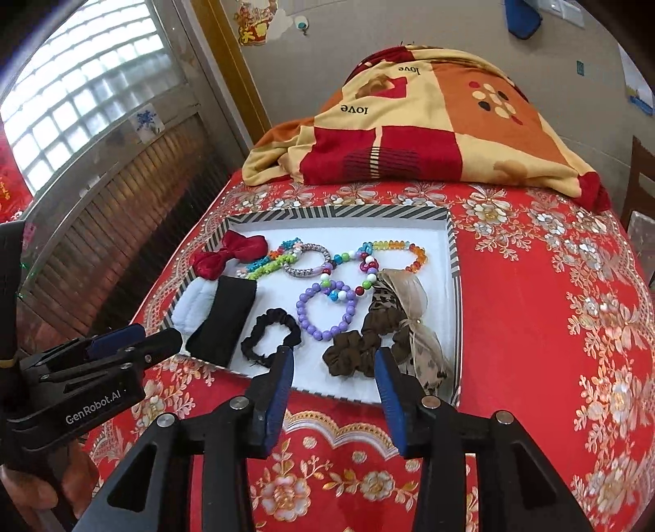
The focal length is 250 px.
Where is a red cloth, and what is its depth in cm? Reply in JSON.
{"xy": [208, 263], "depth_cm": 30.5}
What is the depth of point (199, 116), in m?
0.497
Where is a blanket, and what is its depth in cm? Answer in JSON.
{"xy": [414, 111], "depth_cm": 35.6}
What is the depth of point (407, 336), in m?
0.201
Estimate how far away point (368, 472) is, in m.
0.165
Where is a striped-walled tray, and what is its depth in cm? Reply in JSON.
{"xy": [385, 213], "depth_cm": 30.0}
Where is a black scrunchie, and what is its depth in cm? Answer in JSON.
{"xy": [274, 314], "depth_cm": 26.6}
